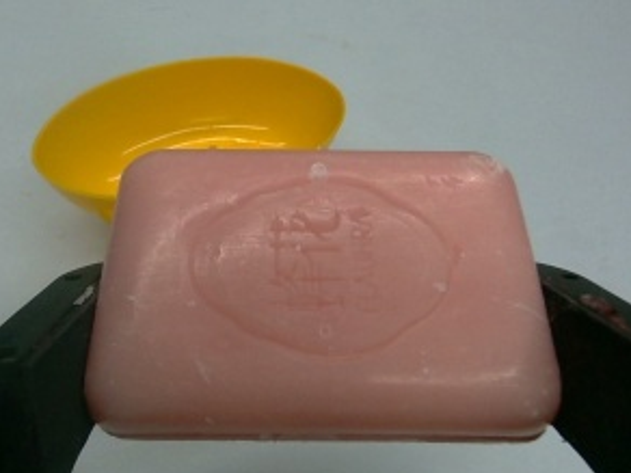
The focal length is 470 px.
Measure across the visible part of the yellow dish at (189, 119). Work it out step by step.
Real size ~ 12.6 cm
Edge pixels: (39, 174), (323, 76)
Size in the image = sqrt((323 - 39)**2 + (174 - 76)**2) = 300 px
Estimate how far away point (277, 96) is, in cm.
21.7
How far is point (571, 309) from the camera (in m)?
0.07
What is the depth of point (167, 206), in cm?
8.1
